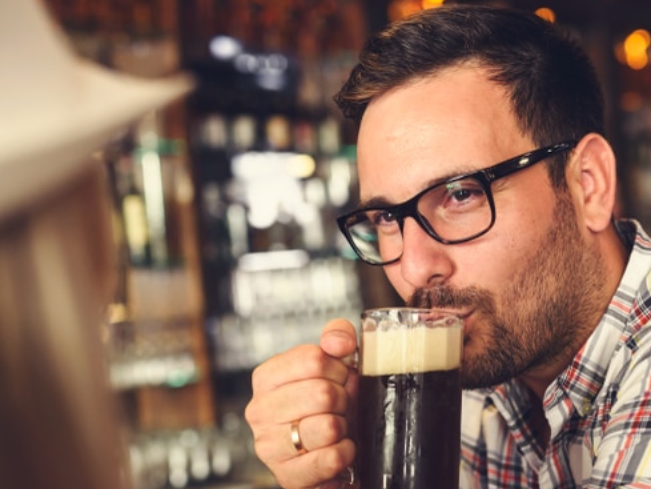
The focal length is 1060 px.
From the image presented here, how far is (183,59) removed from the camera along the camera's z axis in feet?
13.6

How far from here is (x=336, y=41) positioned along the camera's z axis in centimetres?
478

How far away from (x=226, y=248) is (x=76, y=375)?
3.65m

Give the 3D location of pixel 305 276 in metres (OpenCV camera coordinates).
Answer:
(-0.08, 0.14, 4.50)

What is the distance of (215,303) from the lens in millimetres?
4143

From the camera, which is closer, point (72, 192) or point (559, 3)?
point (72, 192)

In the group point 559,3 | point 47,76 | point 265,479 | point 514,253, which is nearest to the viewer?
point 47,76

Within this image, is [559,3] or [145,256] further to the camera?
[559,3]

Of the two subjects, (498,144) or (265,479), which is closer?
(498,144)

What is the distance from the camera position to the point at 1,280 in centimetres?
58

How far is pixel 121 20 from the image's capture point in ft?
13.3

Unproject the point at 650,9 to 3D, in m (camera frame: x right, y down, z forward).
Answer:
(2.06, -1.48, 6.64)

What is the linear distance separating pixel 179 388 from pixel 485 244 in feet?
9.06

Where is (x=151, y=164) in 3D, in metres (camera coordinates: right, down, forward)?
(-0.65, -0.30, 4.04)

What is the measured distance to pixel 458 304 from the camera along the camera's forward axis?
57.9 inches

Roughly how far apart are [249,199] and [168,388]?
840mm

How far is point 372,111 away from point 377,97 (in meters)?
0.02

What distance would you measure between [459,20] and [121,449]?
104cm

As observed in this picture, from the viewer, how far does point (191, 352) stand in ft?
13.2

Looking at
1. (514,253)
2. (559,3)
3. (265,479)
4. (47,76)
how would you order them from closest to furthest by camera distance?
1. (47,76)
2. (514,253)
3. (265,479)
4. (559,3)

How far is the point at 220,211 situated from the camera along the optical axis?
4240 mm

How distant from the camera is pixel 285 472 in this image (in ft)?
4.40

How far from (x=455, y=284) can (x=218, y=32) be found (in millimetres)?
3050
